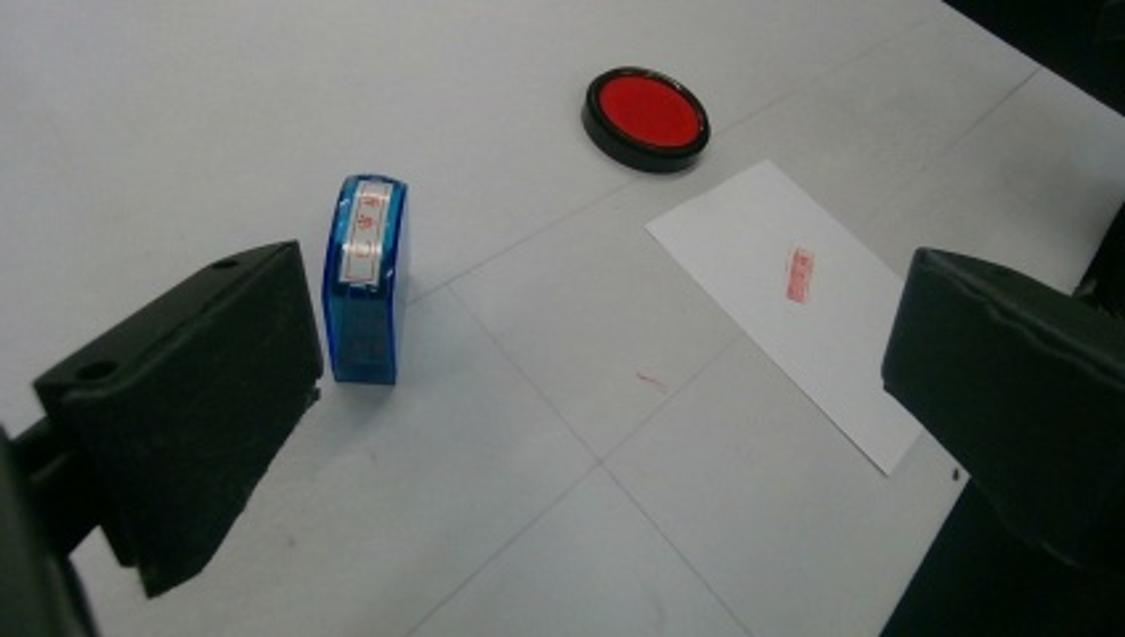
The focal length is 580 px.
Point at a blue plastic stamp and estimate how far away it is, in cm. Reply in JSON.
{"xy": [364, 264], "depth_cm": 16.1}
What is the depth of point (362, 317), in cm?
16.7
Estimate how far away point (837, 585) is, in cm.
20.4
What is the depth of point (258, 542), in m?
0.167
